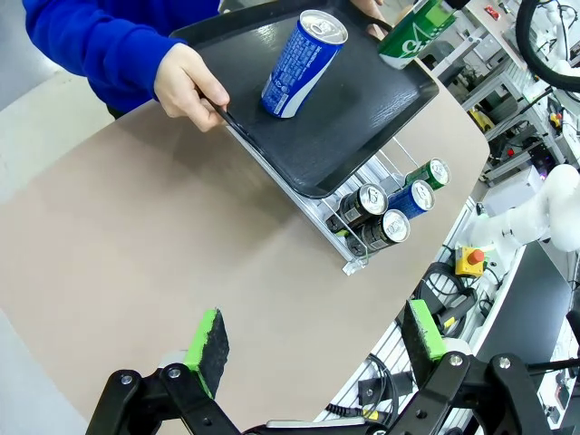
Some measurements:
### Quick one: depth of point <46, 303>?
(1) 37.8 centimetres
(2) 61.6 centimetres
1

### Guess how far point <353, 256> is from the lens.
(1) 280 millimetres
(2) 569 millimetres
2

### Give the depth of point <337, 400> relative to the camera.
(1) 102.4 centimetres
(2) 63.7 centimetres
2

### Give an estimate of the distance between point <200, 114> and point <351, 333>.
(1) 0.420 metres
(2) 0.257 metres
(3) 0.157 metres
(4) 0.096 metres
1

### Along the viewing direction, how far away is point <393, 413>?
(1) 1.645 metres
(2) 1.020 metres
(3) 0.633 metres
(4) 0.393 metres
3

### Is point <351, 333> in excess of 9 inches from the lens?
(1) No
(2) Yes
2

